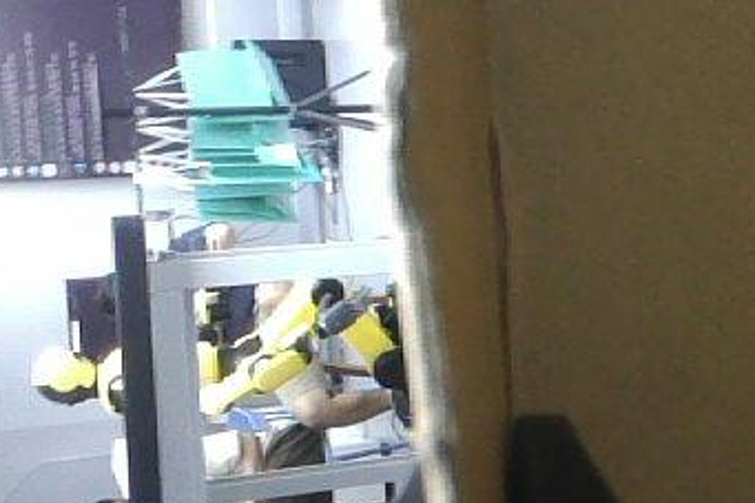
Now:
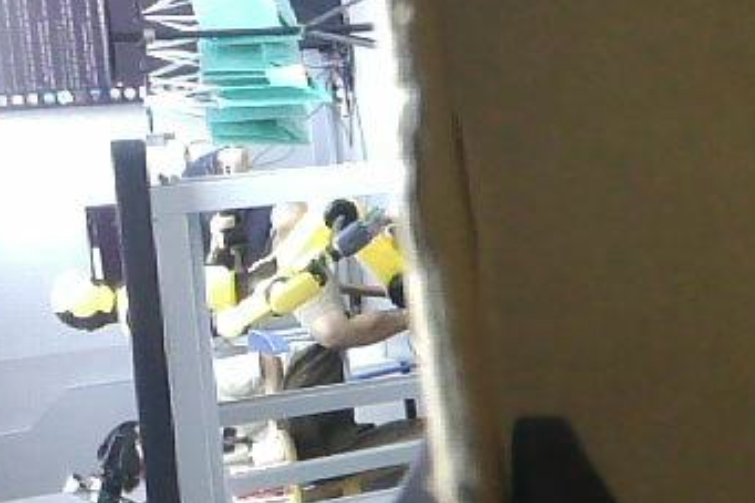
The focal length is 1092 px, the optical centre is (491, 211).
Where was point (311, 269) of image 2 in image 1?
[297, 346]
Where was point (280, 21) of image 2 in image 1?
[271, 100]
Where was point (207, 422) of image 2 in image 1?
[195, 497]
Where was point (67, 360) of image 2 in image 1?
[41, 434]
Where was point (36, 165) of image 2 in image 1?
[18, 237]
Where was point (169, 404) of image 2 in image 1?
[158, 478]
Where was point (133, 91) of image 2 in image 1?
[118, 166]
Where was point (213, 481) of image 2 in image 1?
out of view
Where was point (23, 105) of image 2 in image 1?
[7, 177]
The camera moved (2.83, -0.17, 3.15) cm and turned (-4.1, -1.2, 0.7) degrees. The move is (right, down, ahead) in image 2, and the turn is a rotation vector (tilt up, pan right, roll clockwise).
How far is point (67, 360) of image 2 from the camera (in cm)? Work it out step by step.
Same point in image 1: (41, 434)
Lens distortion: small
Corrected for the turn = (41, 434) rotated by (4.1, 1.2, -0.7) degrees = (75, 357)
Disparity in x = 75 − 67 = 8 px, too small to triangulate
Depth by eye ≈ 612.8 cm
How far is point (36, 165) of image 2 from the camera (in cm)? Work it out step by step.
Same point in image 1: (18, 237)
Lens distortion: small
Corrected for the turn = (18, 237) rotated by (4.1, 1.2, -0.7) degrees = (44, 165)
Disparity in x = 44 − 36 = 8 px, too small to triangulate
Depth by eye ≈ 589.4 cm
